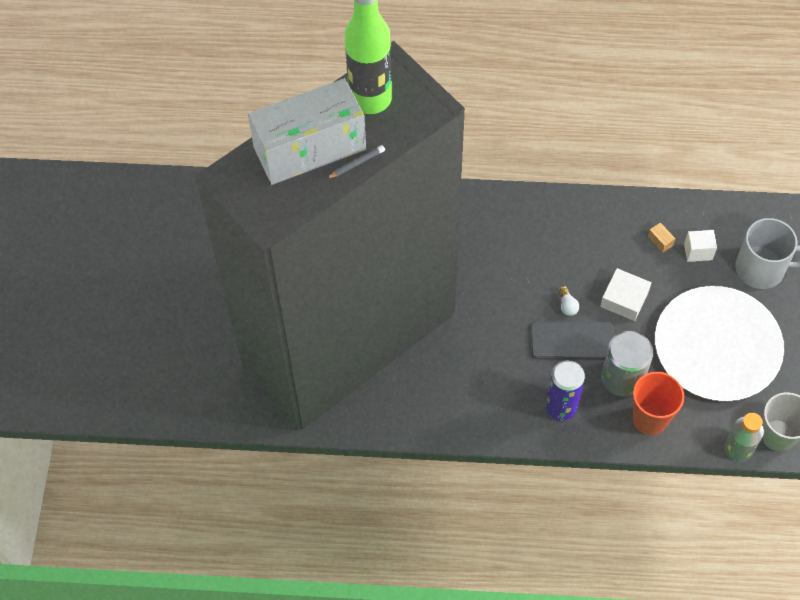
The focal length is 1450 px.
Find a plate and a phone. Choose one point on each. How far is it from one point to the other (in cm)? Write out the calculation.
Plate: pixel (719, 343), depth: about 251.3 cm
Phone: pixel (570, 340), depth: about 251.4 cm
Offset in the image plane: about 25.8 cm
Depth offset = 251.4 - 251.3 = 0.1 cm
Total distance = sqrt(offset in the image plane^2 + depth offset^2) = sqrt(25.8^2 + 0.1^2) = 25.8 cm
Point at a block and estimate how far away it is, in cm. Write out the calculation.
Pixel: (700, 245)
Opposite edges: (685, 246), (715, 244)
Size in the image = sqrt((715 - 685)^2 + (246 - 244)^2) = 30 px
True size: about 5.2 cm
Distance = focal length * true size / size in the image = 1450 * 5.2 / 30 = 251.3 cm
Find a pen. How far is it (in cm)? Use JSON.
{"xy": [357, 161], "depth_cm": 196.3}
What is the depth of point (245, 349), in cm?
239.1
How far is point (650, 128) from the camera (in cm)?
377.4
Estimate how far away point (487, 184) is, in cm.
267.5
